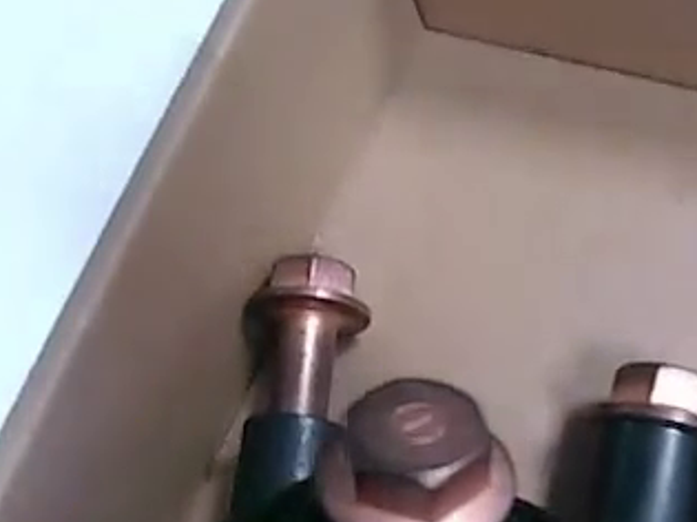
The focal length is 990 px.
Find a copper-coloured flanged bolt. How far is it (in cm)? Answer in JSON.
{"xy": [308, 308], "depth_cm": 16.3}
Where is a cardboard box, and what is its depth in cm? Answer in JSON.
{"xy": [607, 98], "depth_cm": 18.4}
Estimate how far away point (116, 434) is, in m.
0.14
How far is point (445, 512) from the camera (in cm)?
11.2
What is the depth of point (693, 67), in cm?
17.3
